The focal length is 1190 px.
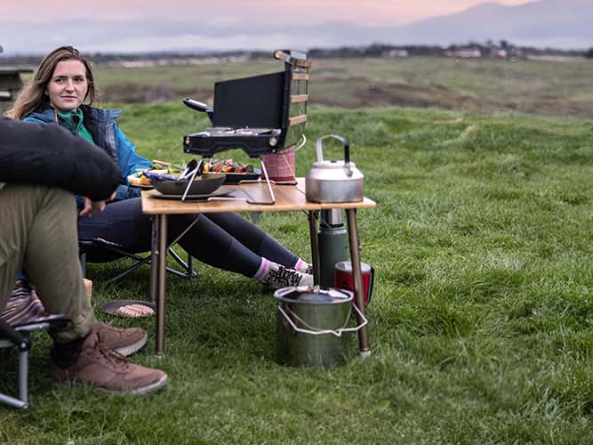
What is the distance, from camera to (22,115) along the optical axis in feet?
18.9

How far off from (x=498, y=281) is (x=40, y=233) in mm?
3227

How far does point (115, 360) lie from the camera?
4.41m

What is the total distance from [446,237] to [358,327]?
326 centimetres

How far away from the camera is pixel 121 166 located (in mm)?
6131

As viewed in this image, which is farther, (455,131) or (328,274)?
(455,131)

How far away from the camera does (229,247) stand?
5.87 metres

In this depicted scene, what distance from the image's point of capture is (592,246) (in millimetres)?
7950

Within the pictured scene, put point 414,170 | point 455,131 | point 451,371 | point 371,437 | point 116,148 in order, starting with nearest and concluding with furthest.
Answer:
point 371,437
point 451,371
point 116,148
point 414,170
point 455,131

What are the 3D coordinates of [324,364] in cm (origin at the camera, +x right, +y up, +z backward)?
(10, -57, -489)

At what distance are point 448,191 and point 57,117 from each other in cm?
523

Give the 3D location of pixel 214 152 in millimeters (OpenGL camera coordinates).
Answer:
(-347, 297, -5111)

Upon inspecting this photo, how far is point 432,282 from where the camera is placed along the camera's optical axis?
651cm

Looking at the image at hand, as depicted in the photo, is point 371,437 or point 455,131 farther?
point 455,131

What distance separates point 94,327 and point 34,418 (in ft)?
1.36

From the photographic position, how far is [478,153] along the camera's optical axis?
13.1m

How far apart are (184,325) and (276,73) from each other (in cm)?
121

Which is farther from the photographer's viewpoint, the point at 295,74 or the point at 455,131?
the point at 455,131

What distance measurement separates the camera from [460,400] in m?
4.63

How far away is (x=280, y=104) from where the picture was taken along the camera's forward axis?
5.39 meters

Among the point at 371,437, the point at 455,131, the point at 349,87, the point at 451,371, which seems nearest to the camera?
the point at 371,437

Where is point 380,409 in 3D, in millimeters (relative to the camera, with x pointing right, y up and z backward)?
(295, -675, -4438)

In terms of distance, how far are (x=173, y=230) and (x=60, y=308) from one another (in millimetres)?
1684
